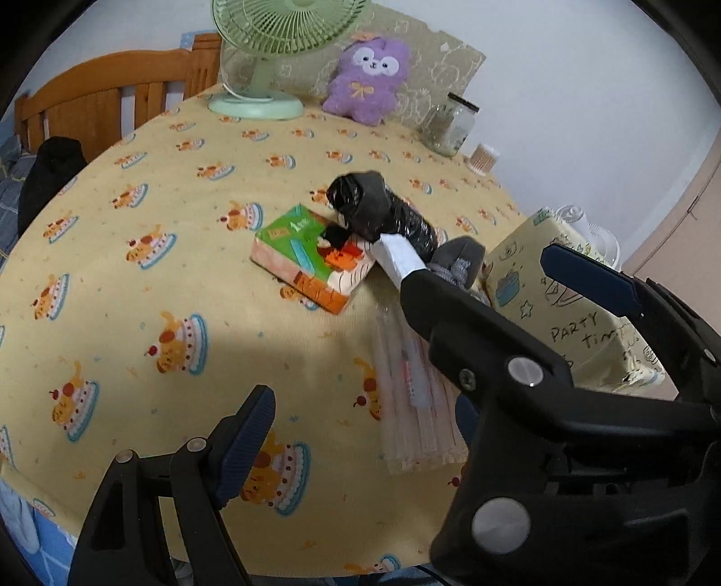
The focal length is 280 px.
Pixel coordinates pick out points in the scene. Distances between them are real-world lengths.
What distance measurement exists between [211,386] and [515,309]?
0.725 feet

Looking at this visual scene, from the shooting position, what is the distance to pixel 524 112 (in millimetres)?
476

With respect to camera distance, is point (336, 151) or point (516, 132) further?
point (516, 132)

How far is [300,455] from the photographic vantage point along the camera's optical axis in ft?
0.387

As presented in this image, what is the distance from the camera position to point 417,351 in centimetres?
15.1

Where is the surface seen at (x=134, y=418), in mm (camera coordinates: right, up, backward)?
(-110, -50, -92)

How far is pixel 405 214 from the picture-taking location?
0.190m

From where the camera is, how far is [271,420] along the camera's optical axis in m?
0.101

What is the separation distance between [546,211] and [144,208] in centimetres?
33.2

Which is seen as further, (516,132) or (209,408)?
(516,132)

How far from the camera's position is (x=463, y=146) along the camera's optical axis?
582mm

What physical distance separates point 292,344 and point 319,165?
22.9cm

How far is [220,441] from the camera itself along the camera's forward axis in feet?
0.235

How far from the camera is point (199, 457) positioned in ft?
0.206

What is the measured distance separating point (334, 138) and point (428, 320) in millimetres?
386

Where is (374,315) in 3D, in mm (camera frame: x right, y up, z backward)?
(8, 0, -184)

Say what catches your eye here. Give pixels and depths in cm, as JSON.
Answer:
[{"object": "black plastic-wrapped roll", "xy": [383, 210], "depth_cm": 16.2}, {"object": "yellow patterned storage box", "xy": [572, 311], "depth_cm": 14.6}]
